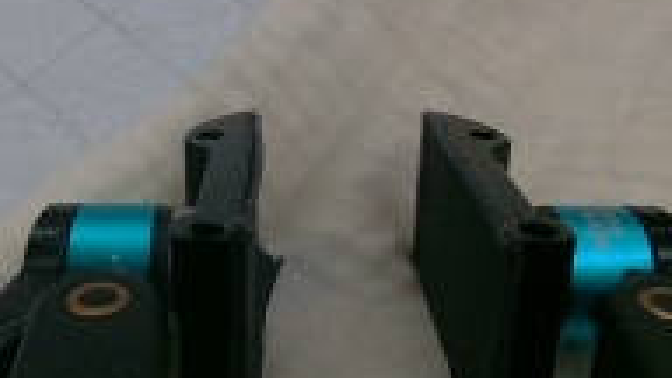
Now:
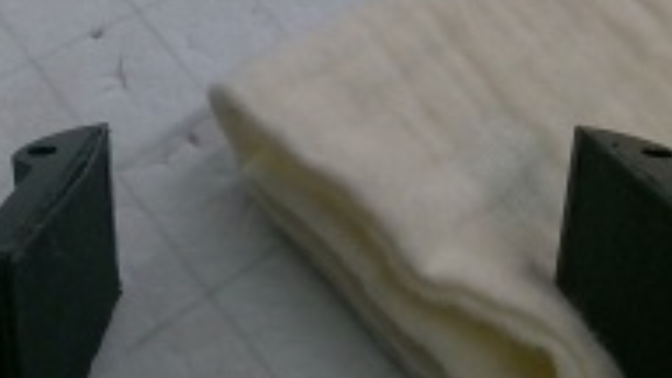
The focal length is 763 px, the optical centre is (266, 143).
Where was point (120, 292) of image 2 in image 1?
out of view
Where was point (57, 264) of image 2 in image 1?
on the gripper
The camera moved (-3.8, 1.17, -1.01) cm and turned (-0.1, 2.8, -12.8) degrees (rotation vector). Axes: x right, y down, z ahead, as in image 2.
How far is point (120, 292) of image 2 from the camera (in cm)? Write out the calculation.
In image 1: out of view, so can't triangulate
Depth by eye ~ 10.6 cm
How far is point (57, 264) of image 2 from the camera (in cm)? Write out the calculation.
In image 1: it moves with the camera, so can't triangulate
Depth by eye ~ 7.3 cm
